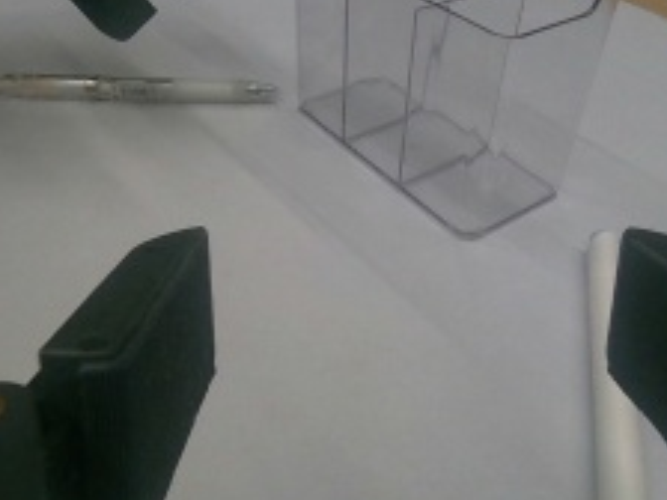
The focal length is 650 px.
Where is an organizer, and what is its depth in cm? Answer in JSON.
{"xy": [457, 63], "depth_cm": 22.1}
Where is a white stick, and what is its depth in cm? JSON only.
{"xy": [617, 453], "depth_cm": 18.3}
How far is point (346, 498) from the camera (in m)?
0.177
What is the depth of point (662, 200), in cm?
28.5
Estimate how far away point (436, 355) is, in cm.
21.5
